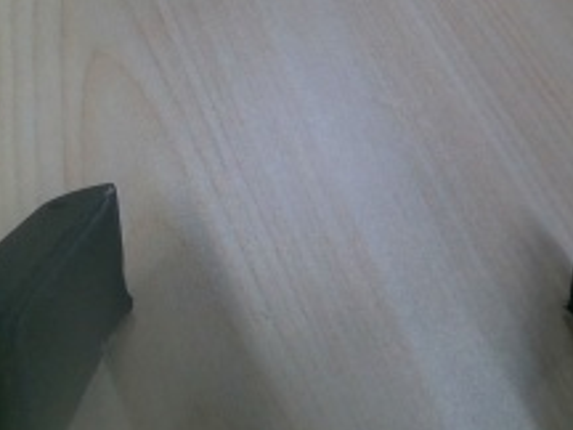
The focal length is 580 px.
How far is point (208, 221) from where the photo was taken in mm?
111

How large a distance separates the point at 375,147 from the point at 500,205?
27mm

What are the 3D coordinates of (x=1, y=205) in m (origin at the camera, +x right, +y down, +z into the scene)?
(-0.056, -0.002, 0.113)

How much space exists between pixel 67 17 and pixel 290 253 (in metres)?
0.08

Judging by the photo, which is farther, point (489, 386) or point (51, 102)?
point (51, 102)

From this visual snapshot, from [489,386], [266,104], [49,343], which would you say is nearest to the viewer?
[49,343]

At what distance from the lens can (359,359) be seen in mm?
99

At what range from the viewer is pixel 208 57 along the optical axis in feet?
0.42

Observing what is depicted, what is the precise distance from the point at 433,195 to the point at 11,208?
0.08m

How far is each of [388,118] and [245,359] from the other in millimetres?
57

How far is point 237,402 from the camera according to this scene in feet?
0.32

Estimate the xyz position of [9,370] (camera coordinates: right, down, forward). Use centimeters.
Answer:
(-2.8, 1.6, 6.0)

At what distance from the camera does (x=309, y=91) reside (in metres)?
0.12

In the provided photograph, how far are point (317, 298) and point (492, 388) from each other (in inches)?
1.28

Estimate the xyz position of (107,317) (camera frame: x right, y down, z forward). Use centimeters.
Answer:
(-2.6, 1.5, 8.5)

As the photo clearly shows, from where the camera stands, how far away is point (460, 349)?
0.10 m

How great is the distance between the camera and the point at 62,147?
0.12 metres

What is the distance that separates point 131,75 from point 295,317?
65 millimetres

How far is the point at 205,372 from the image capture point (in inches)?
3.89

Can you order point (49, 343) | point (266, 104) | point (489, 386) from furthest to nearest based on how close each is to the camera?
point (266, 104), point (489, 386), point (49, 343)

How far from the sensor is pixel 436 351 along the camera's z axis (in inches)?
3.90

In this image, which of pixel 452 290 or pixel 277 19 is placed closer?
pixel 452 290

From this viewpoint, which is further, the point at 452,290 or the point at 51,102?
the point at 51,102
